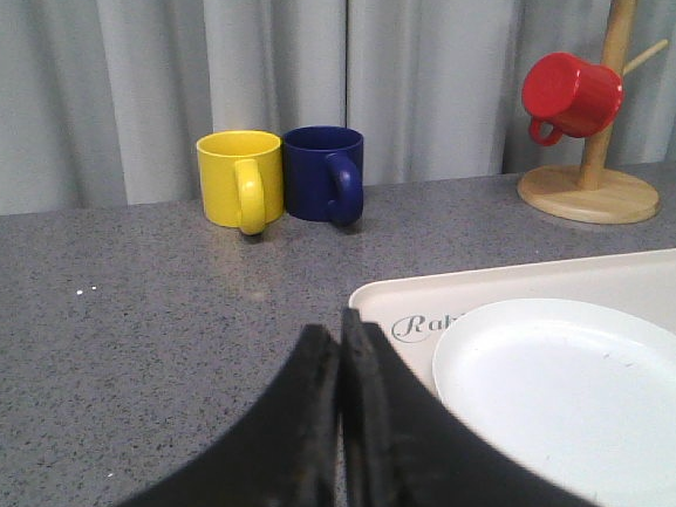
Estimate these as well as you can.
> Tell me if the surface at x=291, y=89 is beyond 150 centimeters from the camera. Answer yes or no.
No
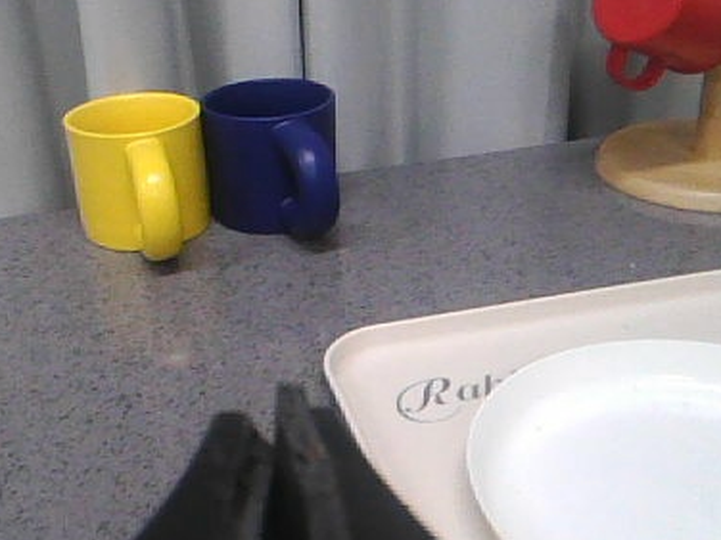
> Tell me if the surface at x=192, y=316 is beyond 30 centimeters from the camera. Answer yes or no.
Yes
